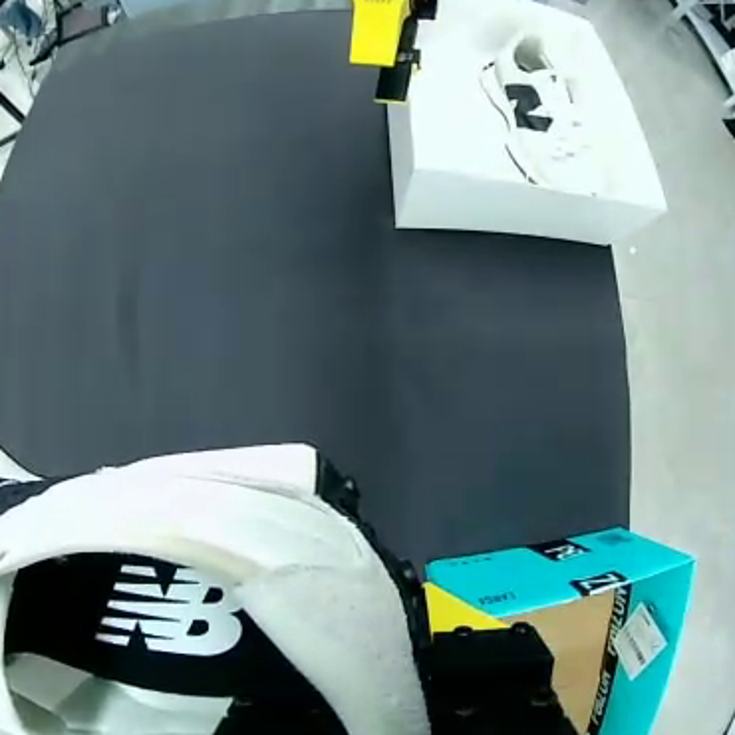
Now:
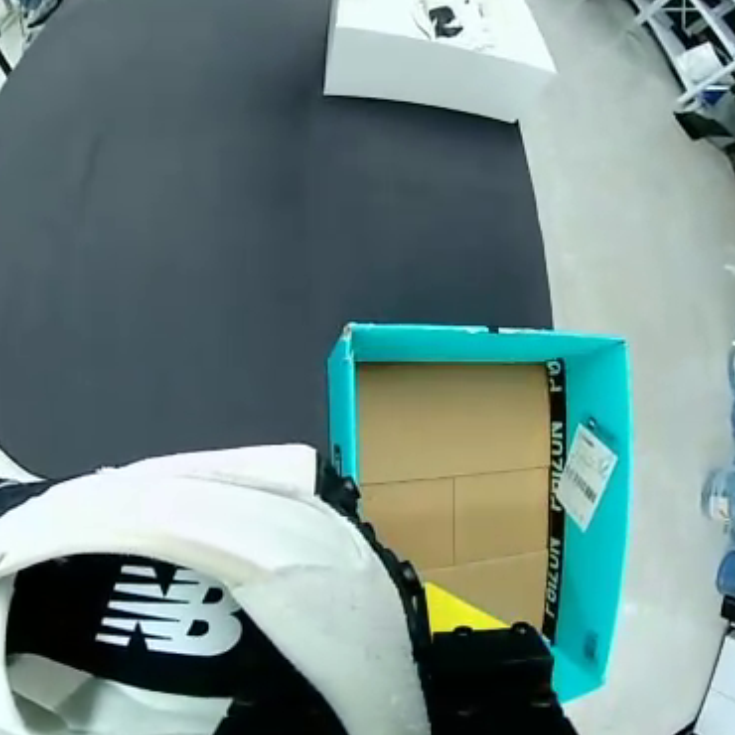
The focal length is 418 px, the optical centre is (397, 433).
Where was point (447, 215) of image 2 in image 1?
[539, 389]
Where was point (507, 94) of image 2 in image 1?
[605, 226]
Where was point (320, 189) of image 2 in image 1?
[406, 372]
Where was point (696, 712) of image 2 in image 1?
[725, 727]
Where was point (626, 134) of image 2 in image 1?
[679, 149]
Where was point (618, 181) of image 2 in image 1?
[675, 206]
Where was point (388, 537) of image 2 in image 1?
hidden
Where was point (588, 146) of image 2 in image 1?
hidden
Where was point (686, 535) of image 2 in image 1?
[727, 566]
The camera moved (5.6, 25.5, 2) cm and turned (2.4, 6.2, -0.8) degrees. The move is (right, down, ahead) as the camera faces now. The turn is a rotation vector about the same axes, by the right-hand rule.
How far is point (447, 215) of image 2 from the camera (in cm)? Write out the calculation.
Same point in image 1: (539, 389)
Lens distortion: too large to triangulate
Estimated depth ≈ 49.4 cm
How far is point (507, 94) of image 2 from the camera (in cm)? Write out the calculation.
Same point in image 1: (605, 226)
Lens distortion: too large to triangulate
Estimated depth ≈ 44.4 cm
